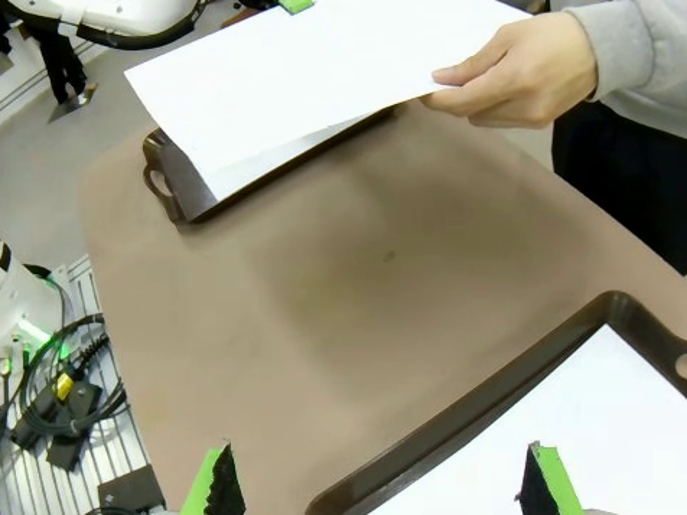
Operator: Is the point at (618, 398) out past 0.3 meters from the camera? Format: JSON
Robot: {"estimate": true}
Operator: How far does the point at (622, 173) sit from the point at (671, 106)? [meters] Format: JSON
Robot: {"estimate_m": 0.171}
Operator: When you look at this photo, can you tell me which of the two, the point at (260, 218) or the point at (12, 42), is positioned farther away from the camera that took it? Format: JSON
Robot: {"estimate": "point at (12, 42)"}
Operator: how far between the point at (26, 504) and the point at (12, 42)
[meters] Format: JSON
Robot: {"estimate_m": 3.837}
Operator: What depth would a depth sensor at the camera report for the point at (671, 106)? [meters] Format: JSON
Robot: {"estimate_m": 0.550}
Operator: Based on this photo, what's the distance between the point at (260, 218) and the point at (202, 498)? [meters] Format: JSON
Robot: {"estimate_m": 0.611}
Operator: between the point at (622, 173) and the point at (202, 498) which is further from camera
Format: JSON
Robot: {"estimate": "point at (622, 173)"}
Operator: Give me the range from the camera to the point at (26, 504). [meters] Format: JSON
Robot: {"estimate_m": 0.670}
